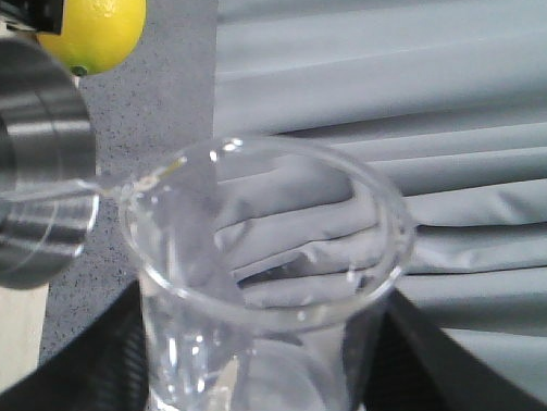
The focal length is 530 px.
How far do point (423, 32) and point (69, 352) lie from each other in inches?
28.61

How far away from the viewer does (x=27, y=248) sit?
107 mm

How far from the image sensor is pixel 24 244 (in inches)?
4.23

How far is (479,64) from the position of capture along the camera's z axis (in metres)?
0.644

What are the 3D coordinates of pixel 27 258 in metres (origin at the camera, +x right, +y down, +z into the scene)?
(-0.048, 0.010, 0.105)

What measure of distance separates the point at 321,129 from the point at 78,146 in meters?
0.596

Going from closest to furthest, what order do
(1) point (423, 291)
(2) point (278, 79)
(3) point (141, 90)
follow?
(3) point (141, 90)
(1) point (423, 291)
(2) point (278, 79)

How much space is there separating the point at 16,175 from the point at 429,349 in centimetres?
8.7

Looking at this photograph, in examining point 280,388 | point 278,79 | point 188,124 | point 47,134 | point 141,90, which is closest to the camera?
point 280,388

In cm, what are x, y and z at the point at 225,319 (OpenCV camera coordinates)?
(-0.5, 1.3, 6.1)

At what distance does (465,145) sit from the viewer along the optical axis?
612 millimetres

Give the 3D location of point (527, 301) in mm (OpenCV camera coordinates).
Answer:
(257, 97, 555)

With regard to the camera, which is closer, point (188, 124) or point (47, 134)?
point (47, 134)

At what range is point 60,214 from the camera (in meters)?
0.114

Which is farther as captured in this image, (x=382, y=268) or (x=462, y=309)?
(x=462, y=309)

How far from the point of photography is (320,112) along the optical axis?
68.0cm

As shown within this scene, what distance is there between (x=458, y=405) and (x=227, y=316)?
0.035 m

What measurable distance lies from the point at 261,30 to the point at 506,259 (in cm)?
44.7

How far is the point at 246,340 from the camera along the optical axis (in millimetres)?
71

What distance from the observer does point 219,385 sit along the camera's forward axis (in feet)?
0.261

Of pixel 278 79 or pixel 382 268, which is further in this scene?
pixel 278 79

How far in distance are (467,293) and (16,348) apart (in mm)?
432

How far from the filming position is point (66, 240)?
0.113m
